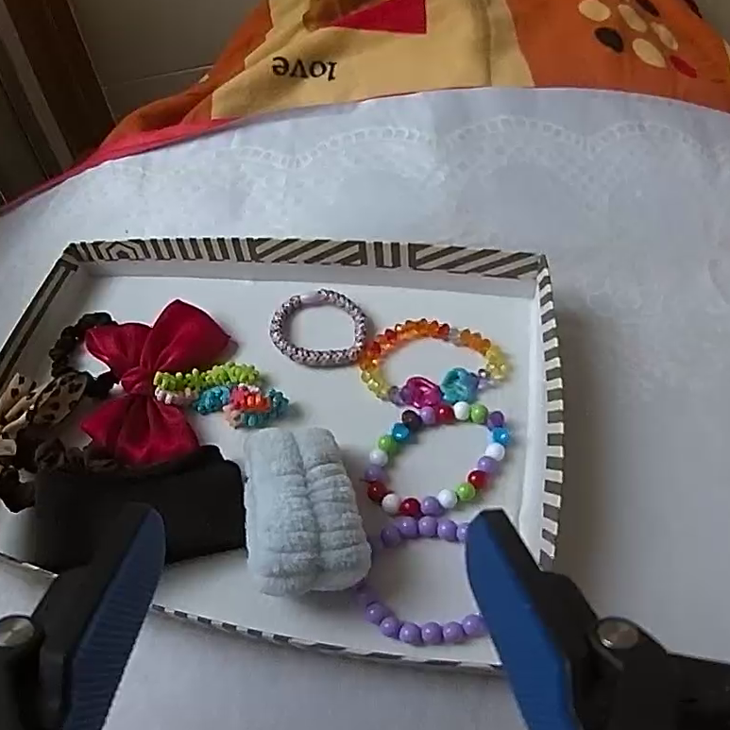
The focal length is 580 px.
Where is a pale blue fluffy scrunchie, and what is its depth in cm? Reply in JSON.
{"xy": [306, 537], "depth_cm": 22.6}
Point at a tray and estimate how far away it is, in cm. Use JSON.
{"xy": [495, 295], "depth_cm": 34.2}
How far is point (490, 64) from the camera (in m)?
0.40
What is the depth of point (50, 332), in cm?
38.1
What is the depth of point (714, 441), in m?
0.26
